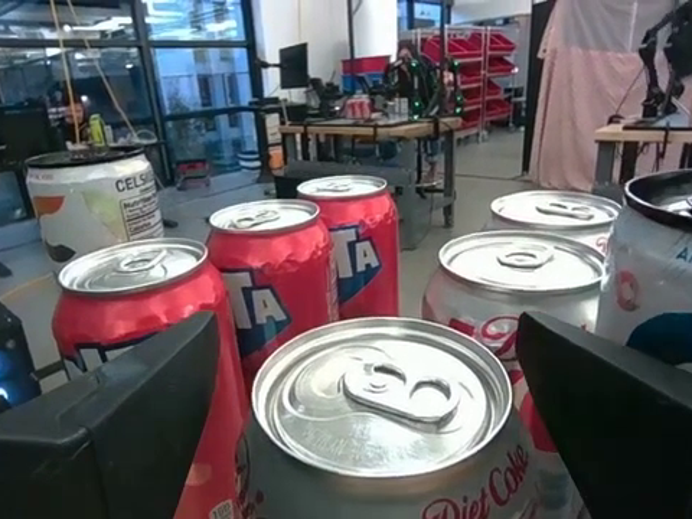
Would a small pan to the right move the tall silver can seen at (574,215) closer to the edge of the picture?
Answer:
no
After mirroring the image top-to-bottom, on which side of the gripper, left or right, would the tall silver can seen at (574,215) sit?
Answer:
right
